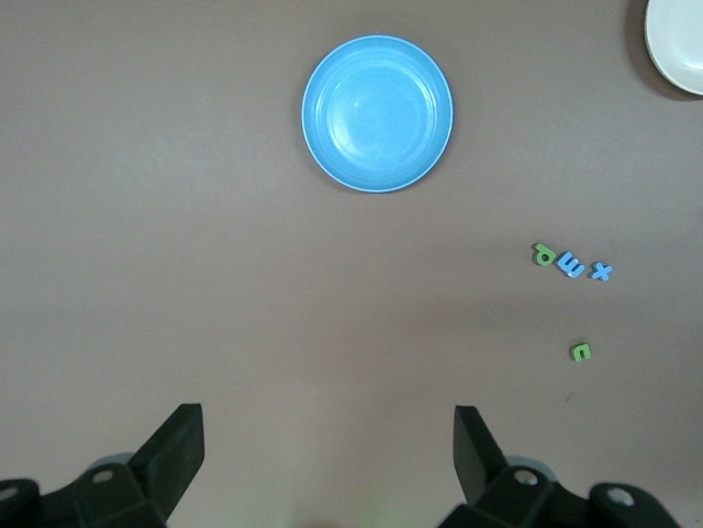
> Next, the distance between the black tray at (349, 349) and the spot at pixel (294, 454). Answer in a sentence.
No black tray in view, so I can't say.
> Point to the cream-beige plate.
(674, 45)
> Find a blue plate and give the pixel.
(378, 113)
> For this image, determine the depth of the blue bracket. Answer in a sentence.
I can't answer that: there isn't a blue bracket in the photo.
